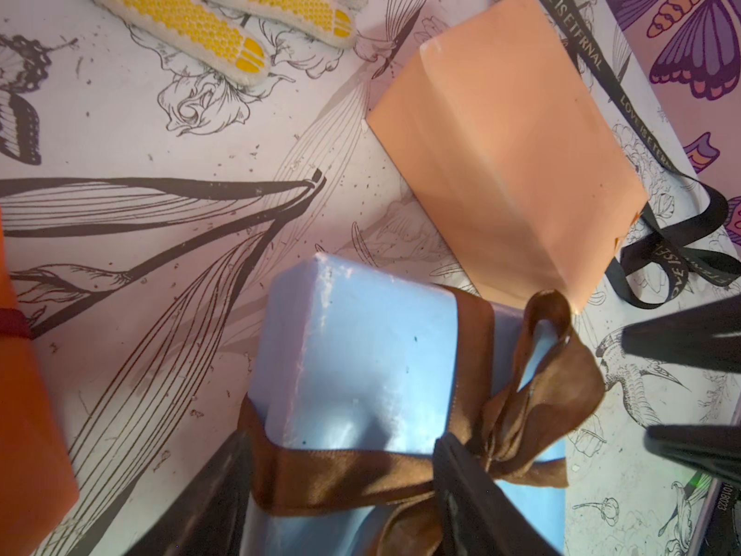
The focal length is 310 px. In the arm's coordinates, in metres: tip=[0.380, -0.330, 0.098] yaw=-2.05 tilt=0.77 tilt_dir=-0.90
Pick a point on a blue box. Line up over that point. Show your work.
Blue box: pixel (352, 375)
Where the gripper would land: (339, 445)
Offset right in the picture ≈ 0.005 m
Offset up in the picture ≈ 0.019 m
Picture right, in the arm's axes = (cos(yaw), sin(yaw)) = (cos(-2.05), sin(-2.05)) = (-0.461, -0.887)
Picture up, in the arm's axes = (-sin(yaw), cos(yaw)) = (0.887, -0.461)
Move = offset right × picture right + offset up × picture up = 0.005 × (-0.461, -0.887) + 0.019 × (0.887, -0.461) = (0.015, -0.013) m
Goal = tip + move = (0.380, -0.330) + (0.015, -0.013) = (0.395, -0.343) m
Distance to move = √(0.015² + (-0.013)²) = 0.01985 m
Lined up before the move (within 0.02 m)? 0.01985 < 0.02, so yes
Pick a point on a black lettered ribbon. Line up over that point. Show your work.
Black lettered ribbon: pixel (661, 248)
Where the gripper would land: (339, 445)
Offset right in the picture ≈ 0.368 m
Offset up in the picture ≈ 0.119 m
Picture right, in the arm's axes = (cos(yaw), sin(yaw)) = (cos(-2.05), sin(-2.05)) = (-0.461, -0.887)
Picture up, in the arm's axes = (-sin(yaw), cos(yaw)) = (0.887, -0.461)
Move = offset right × picture right + offset up × picture up = 0.368 × (-0.461, -0.887) + 0.119 × (0.887, -0.461) = (-0.064, -0.381) m
Goal = tip + move = (0.380, -0.330) + (-0.064, -0.381) = (0.316, -0.711) m
Distance to move = √((-0.064)² + (-0.381)²) = 0.386 m
Lined up before the move (within 0.02 m)? 0.386 ≥ 0.02, so no
